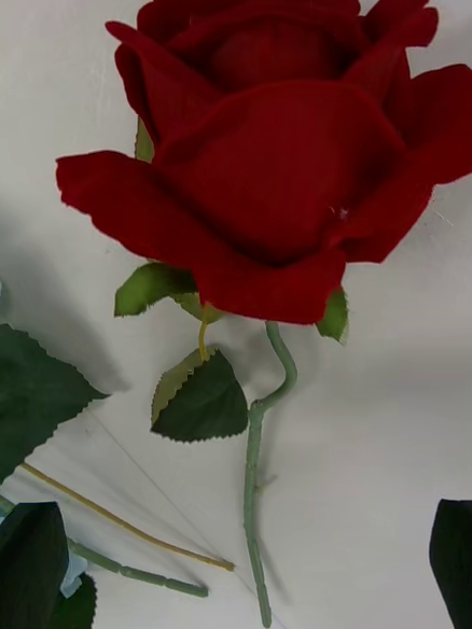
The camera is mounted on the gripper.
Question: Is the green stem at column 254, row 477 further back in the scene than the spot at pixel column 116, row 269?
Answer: yes

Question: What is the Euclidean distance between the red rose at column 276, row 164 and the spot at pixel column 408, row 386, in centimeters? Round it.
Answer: 13 cm

